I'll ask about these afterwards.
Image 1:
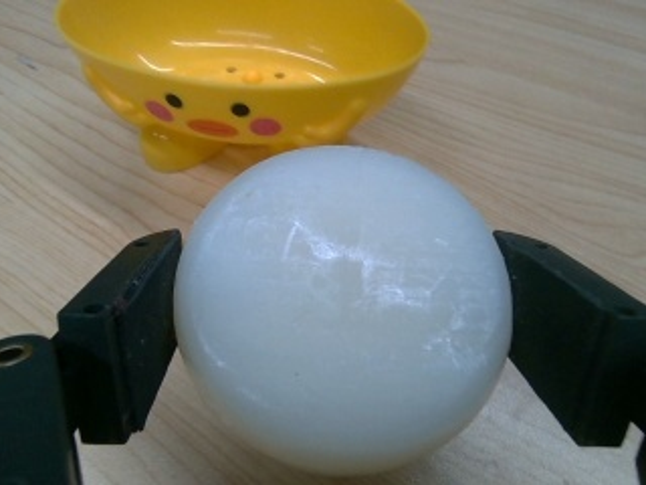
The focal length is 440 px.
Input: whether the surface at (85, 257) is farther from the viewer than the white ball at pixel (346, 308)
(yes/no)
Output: Yes.
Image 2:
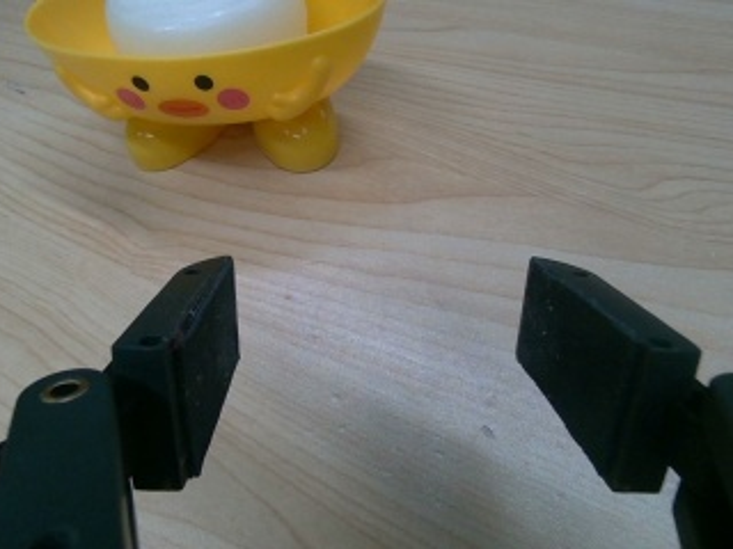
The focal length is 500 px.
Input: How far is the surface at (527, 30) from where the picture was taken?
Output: That's 238 millimeters.
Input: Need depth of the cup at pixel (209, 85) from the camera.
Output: Maybe 150 millimeters.
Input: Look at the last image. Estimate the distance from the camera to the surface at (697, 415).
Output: Its depth is about 71 millimeters.
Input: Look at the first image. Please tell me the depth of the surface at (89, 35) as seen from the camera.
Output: Looks like 152 millimeters.
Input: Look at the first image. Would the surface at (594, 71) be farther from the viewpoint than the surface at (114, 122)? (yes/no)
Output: Yes.
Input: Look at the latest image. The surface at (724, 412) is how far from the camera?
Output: Approximately 65 millimeters.
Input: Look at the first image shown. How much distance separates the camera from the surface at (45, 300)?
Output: Approximately 146 millimeters.
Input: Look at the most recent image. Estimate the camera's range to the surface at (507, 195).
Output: Approximately 180 millimeters.
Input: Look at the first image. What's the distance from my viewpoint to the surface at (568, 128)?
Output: Roughly 203 millimeters from the viewpoint.
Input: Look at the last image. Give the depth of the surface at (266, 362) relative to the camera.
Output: 148 millimeters from the camera.
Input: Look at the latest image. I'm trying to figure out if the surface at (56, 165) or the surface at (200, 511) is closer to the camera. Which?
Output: The surface at (200, 511) is nearer.
